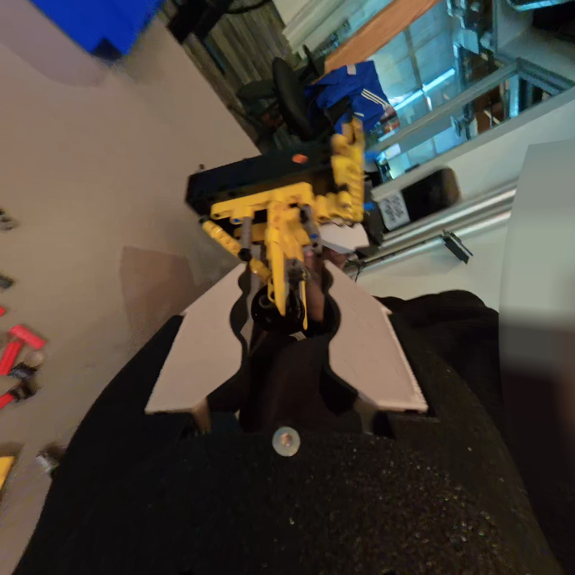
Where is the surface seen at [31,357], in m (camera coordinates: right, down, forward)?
(-0.138, 0.038, 0.130)

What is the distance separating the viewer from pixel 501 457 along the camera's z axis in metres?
0.05

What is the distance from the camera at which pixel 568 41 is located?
7.527 feet

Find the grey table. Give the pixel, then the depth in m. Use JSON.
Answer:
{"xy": [93, 155], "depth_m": 0.193}

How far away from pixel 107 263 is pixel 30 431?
0.10 meters

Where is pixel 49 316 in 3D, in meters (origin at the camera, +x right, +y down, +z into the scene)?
(-0.140, 0.017, 0.142)

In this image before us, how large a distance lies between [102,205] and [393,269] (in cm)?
301.4

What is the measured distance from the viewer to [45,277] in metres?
0.15

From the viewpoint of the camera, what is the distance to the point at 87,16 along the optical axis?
19.4cm

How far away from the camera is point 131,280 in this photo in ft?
0.61

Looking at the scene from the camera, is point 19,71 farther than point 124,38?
No

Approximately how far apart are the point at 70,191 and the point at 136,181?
5.6 centimetres

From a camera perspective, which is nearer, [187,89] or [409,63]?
[187,89]

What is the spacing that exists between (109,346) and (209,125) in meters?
0.33

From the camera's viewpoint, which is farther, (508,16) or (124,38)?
(508,16)

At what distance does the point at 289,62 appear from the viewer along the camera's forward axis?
4.27 m

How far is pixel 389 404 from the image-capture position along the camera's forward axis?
63 millimetres

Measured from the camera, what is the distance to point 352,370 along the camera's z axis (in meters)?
0.07
